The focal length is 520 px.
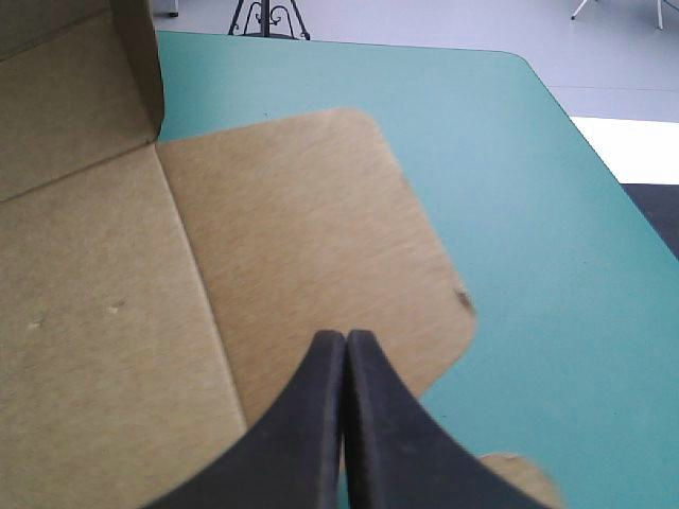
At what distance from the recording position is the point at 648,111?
237.1 cm

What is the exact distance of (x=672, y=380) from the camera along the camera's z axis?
1.098 feet

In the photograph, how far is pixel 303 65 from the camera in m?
0.661

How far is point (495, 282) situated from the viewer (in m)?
0.390

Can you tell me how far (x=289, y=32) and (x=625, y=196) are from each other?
8.063 ft

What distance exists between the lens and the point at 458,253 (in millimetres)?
411

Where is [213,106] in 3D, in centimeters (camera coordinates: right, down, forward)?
(-13.4, -13.3, 56.6)

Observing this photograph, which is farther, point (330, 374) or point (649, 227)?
point (649, 227)

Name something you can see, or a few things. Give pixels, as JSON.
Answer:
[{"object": "small dark nick", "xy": [464, 300]}]

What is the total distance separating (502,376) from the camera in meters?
0.328

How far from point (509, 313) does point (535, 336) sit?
0.023 metres

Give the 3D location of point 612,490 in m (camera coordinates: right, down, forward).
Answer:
(0.145, 0.138, 0.280)

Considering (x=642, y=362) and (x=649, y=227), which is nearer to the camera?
(x=642, y=362)

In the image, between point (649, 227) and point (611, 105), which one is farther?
point (611, 105)

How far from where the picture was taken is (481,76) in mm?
668

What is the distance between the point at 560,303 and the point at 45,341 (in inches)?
12.89

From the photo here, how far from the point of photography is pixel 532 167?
0.515 m

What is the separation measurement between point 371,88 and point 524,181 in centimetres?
22.5
